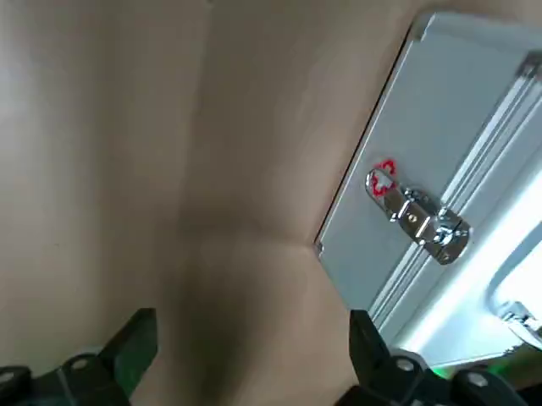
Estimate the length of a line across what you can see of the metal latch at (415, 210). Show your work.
Real size ≈ 3.2 cm
Endpoints: (401, 229), (430, 194)
Size in the image = √((430 − 401)² + (229 − 194)²) = 45 px
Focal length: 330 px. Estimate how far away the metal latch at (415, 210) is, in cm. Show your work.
Depth = focal length × real size ÷ size in the image = 330 × 3.2 ÷ 45 = 23.5 cm
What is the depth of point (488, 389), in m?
0.085
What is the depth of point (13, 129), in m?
0.218
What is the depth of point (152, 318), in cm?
14.0
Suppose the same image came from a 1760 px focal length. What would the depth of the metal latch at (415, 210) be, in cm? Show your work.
Depth = focal length × real size ÷ size in the image = 1760 × 3.2 ÷ 45 = 125.2 cm
